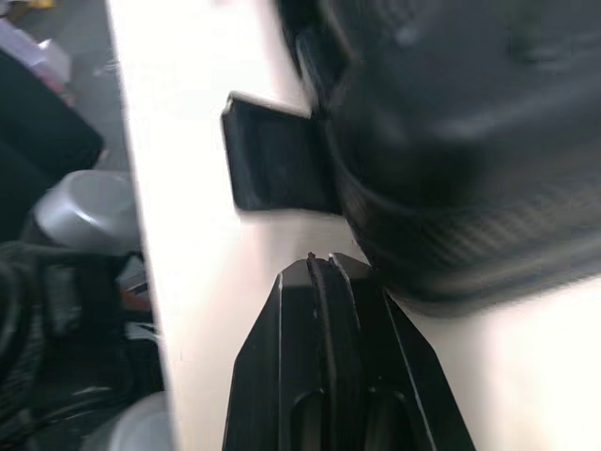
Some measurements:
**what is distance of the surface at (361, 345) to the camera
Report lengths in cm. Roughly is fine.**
6 cm

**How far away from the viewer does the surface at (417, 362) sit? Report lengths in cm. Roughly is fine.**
6 cm

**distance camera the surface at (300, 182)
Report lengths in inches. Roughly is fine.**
3 in

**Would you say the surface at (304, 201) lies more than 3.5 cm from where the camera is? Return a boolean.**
true

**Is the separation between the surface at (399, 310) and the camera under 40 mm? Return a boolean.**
false

